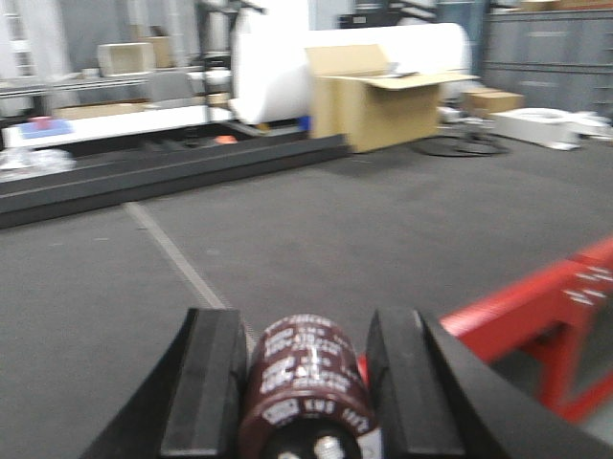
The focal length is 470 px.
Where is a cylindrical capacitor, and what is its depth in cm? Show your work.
Position in the image: (307, 405)
Endpoints: (247, 386), (364, 386)
Span in pixels = 364 - 247 = 117 px
True span ≈ 2.6 cm
Distance from the camera = focal length * true span / span in pixels = 470 * 2.6 / 117 = 10.4 cm
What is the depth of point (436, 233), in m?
1.021
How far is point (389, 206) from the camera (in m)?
1.187
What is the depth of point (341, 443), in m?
0.095
